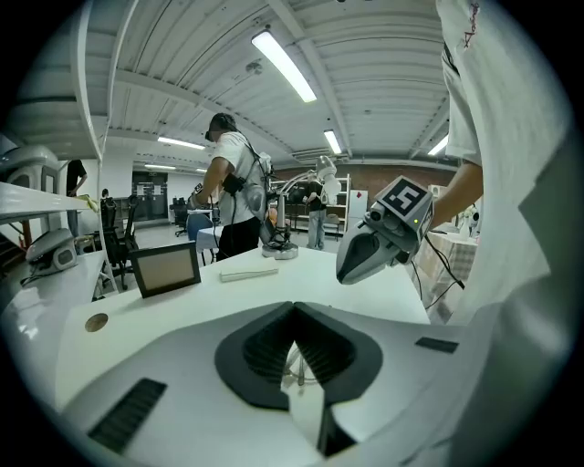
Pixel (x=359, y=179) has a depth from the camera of 4.18 meters.
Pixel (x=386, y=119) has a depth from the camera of 2.07 meters.
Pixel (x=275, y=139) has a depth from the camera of 3.37 meters.
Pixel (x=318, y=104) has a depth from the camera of 2.00 meters.
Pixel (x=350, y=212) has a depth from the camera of 4.05 meters.
